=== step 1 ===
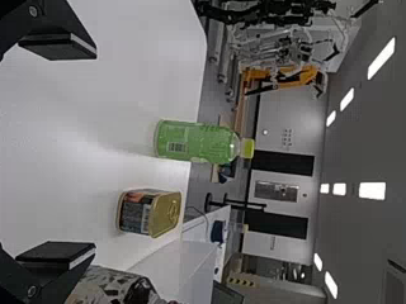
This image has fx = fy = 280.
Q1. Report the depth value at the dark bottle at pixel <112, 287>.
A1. 0.21m.

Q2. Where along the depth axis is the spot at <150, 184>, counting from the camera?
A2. 0.43m.

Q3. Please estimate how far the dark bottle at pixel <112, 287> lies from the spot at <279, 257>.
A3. 10.25m.

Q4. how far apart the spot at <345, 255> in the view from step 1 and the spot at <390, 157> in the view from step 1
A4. 2.63m.

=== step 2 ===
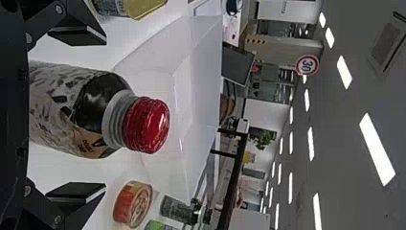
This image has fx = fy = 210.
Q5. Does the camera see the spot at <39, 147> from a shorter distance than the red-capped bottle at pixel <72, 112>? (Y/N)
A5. N.

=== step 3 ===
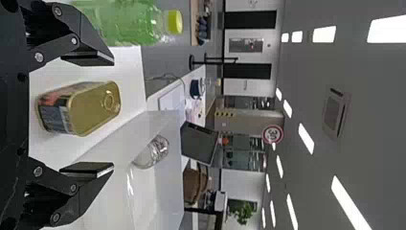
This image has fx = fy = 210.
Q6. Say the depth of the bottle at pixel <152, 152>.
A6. 0.46m.

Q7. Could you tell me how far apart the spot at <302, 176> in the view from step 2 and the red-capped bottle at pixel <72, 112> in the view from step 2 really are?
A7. 7.12m.

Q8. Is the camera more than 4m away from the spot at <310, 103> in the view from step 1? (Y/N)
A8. Y.

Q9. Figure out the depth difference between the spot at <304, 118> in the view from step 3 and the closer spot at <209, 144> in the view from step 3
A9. 4.29m.

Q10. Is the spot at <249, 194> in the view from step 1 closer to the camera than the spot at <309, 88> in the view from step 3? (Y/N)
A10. N.

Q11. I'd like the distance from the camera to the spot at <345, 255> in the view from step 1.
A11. 5.65m.

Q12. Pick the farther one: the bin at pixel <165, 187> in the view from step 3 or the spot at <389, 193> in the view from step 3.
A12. The spot at <389, 193> in the view from step 3.

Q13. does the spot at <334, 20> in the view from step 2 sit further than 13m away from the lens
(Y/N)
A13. N.

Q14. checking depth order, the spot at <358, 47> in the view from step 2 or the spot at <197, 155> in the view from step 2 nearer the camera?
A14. The spot at <197, 155> in the view from step 2.

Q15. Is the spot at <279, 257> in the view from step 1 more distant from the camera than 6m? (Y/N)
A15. Y.

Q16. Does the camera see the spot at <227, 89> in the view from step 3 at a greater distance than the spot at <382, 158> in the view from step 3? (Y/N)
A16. Y.

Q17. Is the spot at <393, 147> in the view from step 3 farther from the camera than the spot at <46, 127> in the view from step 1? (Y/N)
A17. Y.

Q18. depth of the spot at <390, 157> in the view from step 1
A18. 4.12m.

